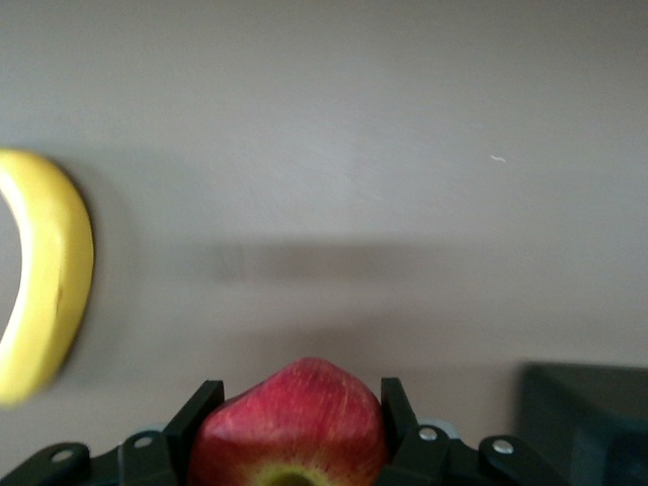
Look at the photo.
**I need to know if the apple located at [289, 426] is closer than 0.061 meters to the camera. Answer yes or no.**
no

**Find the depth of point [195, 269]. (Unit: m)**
0.299 meters

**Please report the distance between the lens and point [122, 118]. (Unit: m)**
0.287 meters

